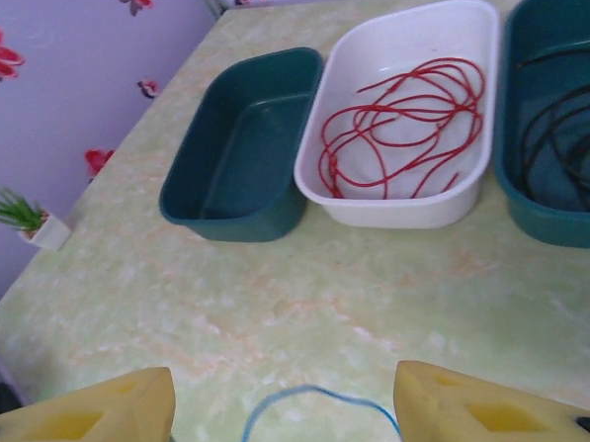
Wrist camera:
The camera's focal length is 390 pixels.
<question>you're the gripper. is the teal bin at 228,189 less than 30 centimetres from your fingertips?</question>
<answer>Nope.</answer>
